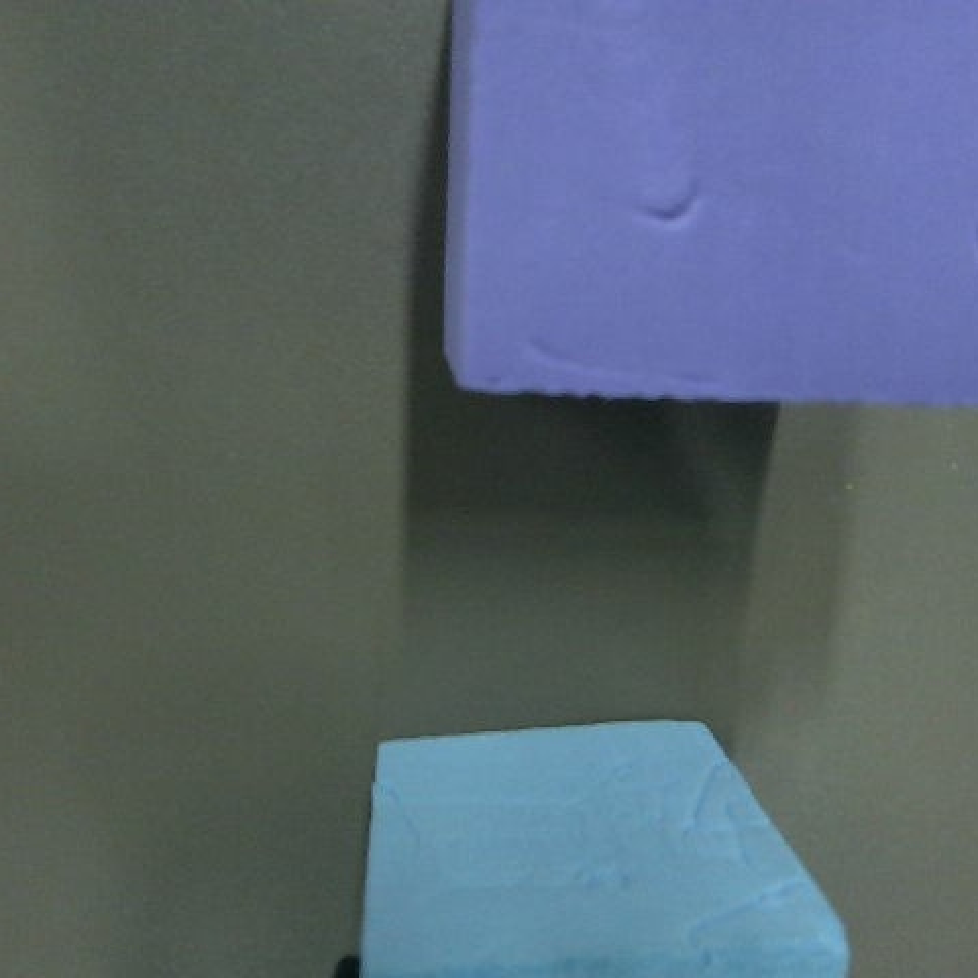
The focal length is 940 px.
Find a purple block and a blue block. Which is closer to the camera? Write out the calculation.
Purple block: pixel (720, 198), depth ≈ 9.9 cm
Blue block: pixel (575, 850), depth ≈ 13.1 cm
Compare the depths: 9.9 < 13.1
Answer: purple block
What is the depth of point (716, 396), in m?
0.103
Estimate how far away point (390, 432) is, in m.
0.160
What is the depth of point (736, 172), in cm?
9.8
